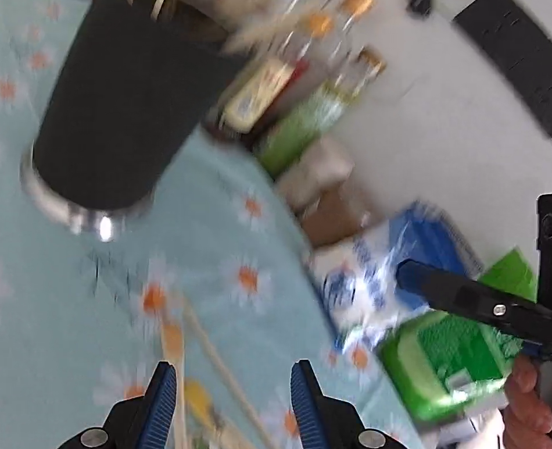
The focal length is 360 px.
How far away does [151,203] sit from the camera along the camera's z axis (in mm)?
298

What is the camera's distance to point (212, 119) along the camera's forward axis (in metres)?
0.413

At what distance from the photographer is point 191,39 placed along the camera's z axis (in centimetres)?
15.9

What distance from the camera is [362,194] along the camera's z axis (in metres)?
0.410

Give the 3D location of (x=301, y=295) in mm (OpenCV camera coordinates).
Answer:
(27, 72, 362)

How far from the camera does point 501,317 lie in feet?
0.479

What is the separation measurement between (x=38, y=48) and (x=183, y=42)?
0.995 feet

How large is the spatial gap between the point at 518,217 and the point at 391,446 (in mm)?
374

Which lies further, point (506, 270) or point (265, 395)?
point (506, 270)

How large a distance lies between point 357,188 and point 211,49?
0.275m

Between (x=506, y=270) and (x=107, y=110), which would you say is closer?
(x=107, y=110)

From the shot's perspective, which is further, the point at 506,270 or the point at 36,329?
the point at 506,270

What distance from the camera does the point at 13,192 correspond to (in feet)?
0.691

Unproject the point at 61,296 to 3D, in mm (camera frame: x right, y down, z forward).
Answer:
(-136, 42, 196)

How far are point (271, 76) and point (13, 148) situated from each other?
0.266 meters

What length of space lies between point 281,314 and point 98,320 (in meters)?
0.171

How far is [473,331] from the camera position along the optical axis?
34.6cm

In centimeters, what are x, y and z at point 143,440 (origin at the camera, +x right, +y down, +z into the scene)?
(-3.2, 5.1, 7.1)

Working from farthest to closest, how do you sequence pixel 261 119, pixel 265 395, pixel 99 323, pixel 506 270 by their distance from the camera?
pixel 261 119 → pixel 506 270 → pixel 265 395 → pixel 99 323

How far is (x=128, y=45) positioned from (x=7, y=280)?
15.6 cm

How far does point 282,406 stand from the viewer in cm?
26.2

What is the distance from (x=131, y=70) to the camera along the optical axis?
0.166 metres

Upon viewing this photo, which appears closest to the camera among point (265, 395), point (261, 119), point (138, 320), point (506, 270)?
point (138, 320)
